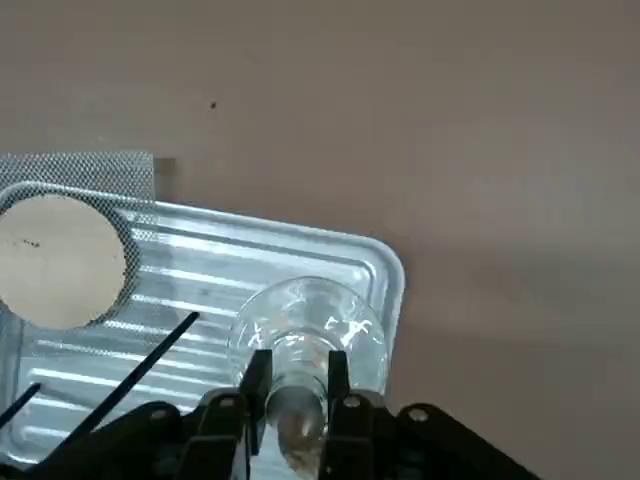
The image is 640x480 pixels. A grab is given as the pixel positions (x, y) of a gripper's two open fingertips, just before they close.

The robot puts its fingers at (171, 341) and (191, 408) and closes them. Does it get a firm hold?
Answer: No

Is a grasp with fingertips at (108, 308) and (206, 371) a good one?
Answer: No

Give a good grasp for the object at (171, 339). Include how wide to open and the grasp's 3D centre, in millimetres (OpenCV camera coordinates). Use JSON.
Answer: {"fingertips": [[103, 370], [153, 392]], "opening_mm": 26, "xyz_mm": [-93, 65, 185]}

